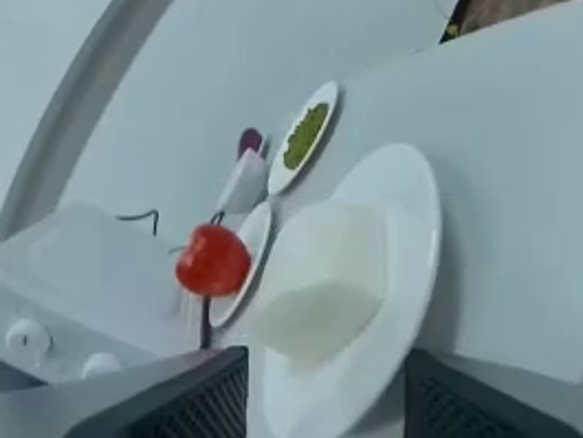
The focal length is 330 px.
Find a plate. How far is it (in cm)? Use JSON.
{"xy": [282, 179], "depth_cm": 38.3}
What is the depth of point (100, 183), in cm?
121.1
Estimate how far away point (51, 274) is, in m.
0.27
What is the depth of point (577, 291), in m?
0.09
